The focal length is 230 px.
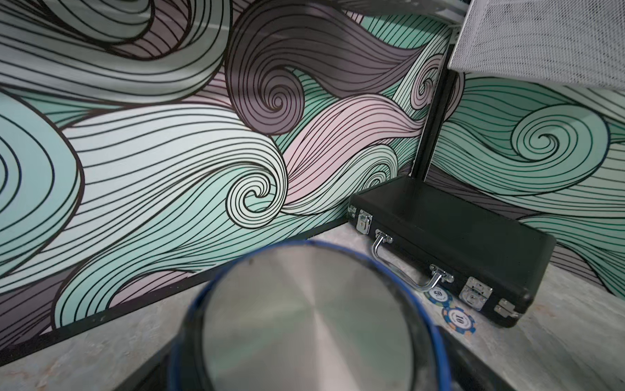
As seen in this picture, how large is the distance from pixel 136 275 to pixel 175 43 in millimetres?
286

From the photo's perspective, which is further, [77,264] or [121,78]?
[77,264]

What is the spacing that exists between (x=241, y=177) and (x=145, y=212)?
0.440 ft

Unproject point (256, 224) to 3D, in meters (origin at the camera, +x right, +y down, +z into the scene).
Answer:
(-0.101, 0.049, 0.421)

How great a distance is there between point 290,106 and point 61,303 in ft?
1.265

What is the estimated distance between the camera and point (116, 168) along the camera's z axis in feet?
0.893

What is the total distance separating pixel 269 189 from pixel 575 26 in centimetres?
52.0

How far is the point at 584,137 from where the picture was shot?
426 mm

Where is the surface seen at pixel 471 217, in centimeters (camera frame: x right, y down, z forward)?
(29.0, 3.8, 42.7)

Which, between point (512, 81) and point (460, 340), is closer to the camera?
point (460, 340)

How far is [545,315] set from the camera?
34.0cm

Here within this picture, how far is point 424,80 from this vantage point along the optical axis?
55.1 cm

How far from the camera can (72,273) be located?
0.280 m

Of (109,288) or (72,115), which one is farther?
(109,288)

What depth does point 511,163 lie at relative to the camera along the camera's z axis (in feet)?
1.684

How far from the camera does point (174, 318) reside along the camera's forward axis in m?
0.293

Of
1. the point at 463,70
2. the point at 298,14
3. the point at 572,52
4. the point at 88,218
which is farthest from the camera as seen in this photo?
the point at 463,70

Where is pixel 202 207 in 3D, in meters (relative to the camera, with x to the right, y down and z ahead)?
(-0.165, 0.017, 0.351)

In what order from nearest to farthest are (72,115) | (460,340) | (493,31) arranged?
(72,115), (460,340), (493,31)

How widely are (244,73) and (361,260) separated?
0.313 m

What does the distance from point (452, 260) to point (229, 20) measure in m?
0.421

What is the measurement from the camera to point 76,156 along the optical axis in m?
0.248

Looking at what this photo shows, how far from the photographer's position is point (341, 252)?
0.272ft
